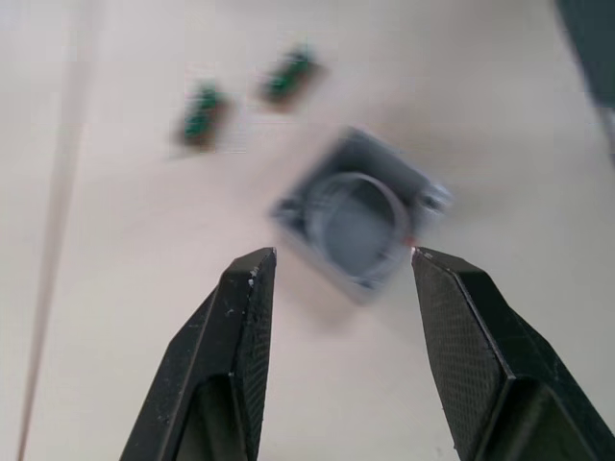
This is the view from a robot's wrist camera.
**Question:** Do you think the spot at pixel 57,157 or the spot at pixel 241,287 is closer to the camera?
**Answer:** spot at pixel 241,287

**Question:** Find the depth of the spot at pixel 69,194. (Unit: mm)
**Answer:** 269

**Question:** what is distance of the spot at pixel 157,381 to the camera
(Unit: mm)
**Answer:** 62

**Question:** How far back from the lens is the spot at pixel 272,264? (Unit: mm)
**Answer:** 100

